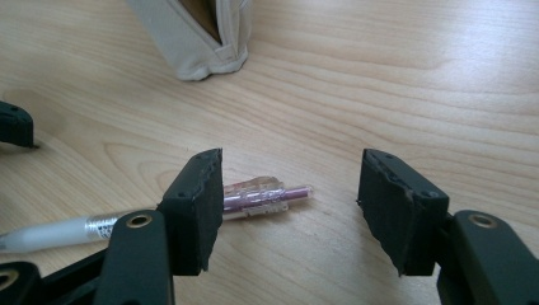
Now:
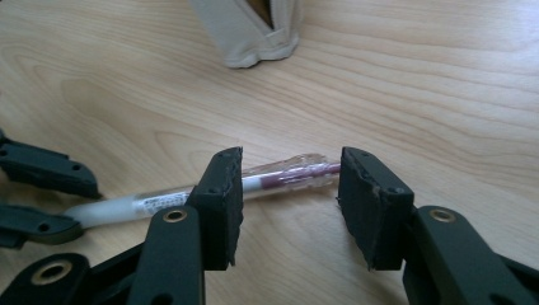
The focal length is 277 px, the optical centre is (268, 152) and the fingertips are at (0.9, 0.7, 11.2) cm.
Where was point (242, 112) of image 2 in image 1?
[192, 123]
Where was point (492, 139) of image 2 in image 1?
[411, 145]
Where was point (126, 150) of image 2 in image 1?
[73, 162]
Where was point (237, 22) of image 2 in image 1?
[185, 37]
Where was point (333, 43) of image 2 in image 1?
[280, 58]
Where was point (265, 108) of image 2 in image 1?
[214, 119]
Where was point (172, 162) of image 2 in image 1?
[120, 172]
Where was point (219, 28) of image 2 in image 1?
[168, 42]
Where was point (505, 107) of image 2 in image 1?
[427, 116]
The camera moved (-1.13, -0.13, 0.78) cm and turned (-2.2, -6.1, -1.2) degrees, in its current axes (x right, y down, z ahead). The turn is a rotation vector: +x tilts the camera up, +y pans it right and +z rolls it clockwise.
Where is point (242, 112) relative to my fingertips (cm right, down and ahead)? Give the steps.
In image 1: (192, 123)
Lens distortion: small
Corrected for the turn = (192, 123) rotated by (2.2, 6.1, 1.2) degrees = (223, 112)
Disparity in x = 223 − 242 = -19 px
Pixels from centre = 223 − 268 = -45 px
Depth = (focal length × move right − pixels from centre × move ahead) / disparity = (277 × (-1.13) − (-45) × 0.78) / (-19) = (-313.01 − (-35.1)) / (-19) = -277.91 / (-19) = 14.6 cm
Right of the camera = (x − centre x) × depth / focal length = (242 − 268) × 14.6 / 277 = -1.4 cm
Down from the camera = (y − centre y) × depth / focal length = (112 − 152) × 14.6 / 277 = -2.1 cm
Offset = (right, down, depth) − fingertips = (-1.4, -2.1, 14.6) − (0.9, 0.7, 11.2) = (-2.3, -2.8, 3.4) cm
Between the fingers? no
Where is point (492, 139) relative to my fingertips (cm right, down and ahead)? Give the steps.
In image 1: (411, 145)
Lens distortion: small
Corrected for the turn = (411, 145) rotated by (2.2, 6.1, 1.2) degrees = (451, 137)
Disparity in x = 451 − 492 = -41 px
Pixels from centre = 451 − 268 = 183 px
Depth = (focal length × move right − pixels from centre × move ahead) / disparity = (277 × (-1.13) − 183 × 0.78) / (-41) = (-313.01 − 142.74) / (-41) = -455.75 / (-41) = 11.1 cm
Right of the camera = (x − centre x) × depth / focal length = (492 − 268) × 11.1 / 277 = 9.0 cm
Down from the camera = (y − centre y) × depth / focal length = (139 − 152) × 11.1 / 277 = -0.5 cm
Offset = (right, down, depth) − fingertips = (9.0, -0.5, 11.1) − (0.9, 0.7, 11.2) = (8.1, -1.2, -0.1) cm
Between the fingers? no
